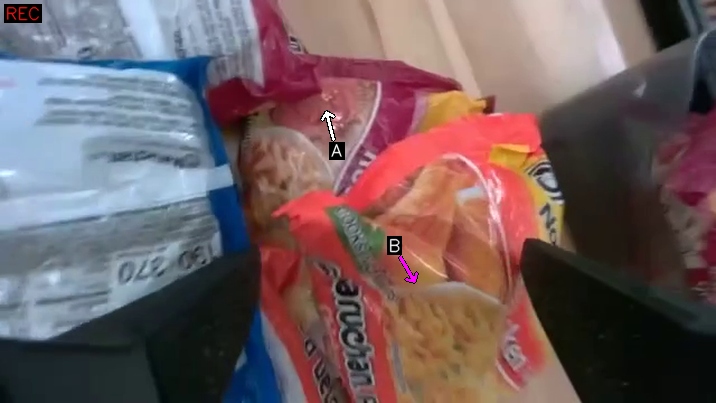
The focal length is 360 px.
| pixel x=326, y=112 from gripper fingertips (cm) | 6.3 |
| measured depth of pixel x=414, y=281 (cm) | 10.5 |
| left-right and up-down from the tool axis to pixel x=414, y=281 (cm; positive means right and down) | 0.6, 0.2 |
